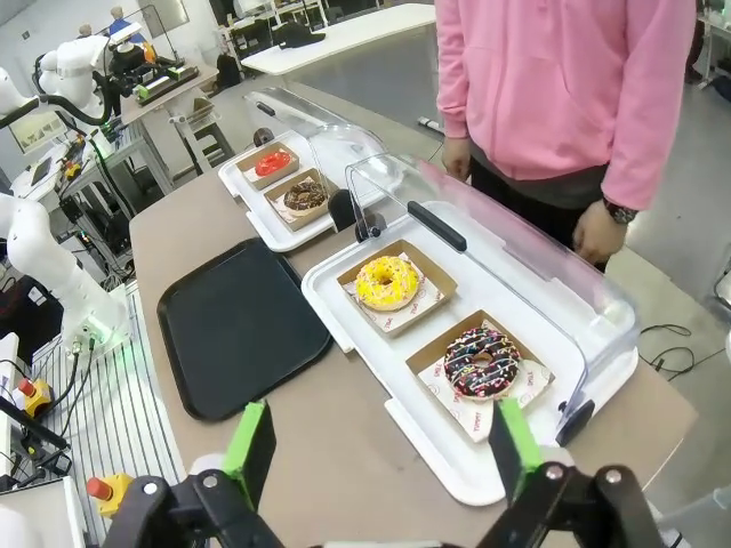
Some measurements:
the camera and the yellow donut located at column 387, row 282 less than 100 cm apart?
yes

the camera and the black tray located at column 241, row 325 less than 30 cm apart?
no

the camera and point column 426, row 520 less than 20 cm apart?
no

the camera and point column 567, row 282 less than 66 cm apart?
yes

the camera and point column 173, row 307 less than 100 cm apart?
yes

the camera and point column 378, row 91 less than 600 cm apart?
yes

